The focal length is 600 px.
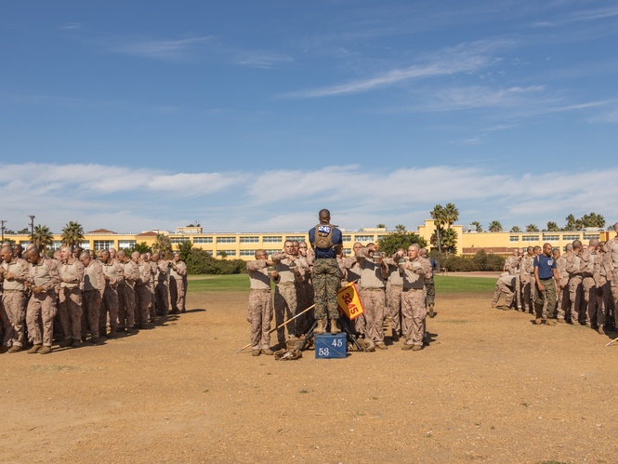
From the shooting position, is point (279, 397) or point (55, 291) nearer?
point (279, 397)

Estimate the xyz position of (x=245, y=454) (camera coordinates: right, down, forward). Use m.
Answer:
(-0.63, 2.21, 5.92)

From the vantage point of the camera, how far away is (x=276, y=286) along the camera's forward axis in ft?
41.6

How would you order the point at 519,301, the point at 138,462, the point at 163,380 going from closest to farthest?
the point at 138,462, the point at 163,380, the point at 519,301

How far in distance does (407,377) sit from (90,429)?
4740 mm

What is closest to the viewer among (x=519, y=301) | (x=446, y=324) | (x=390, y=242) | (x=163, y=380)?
(x=163, y=380)

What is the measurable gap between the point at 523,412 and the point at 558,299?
11192 millimetres

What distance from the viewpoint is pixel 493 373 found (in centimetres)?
961

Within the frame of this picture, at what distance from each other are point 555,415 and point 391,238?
63.8 metres

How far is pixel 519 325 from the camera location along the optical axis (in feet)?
52.8

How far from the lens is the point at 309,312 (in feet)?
44.3

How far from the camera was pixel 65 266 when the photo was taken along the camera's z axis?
13.2 m

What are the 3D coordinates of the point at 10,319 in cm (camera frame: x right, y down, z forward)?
(-627, 185, 1271)

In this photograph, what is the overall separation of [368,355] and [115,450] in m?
6.42

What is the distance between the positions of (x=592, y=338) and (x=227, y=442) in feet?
33.7

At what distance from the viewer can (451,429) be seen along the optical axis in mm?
6603

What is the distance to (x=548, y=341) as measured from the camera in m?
13.1

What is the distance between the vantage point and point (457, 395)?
8.11m

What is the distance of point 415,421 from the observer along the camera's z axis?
692 centimetres

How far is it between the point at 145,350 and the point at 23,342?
2862mm

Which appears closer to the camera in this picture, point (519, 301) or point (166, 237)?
point (519, 301)

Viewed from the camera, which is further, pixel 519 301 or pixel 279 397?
pixel 519 301

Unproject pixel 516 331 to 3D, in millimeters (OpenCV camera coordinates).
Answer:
(5181, 2494, 14944)
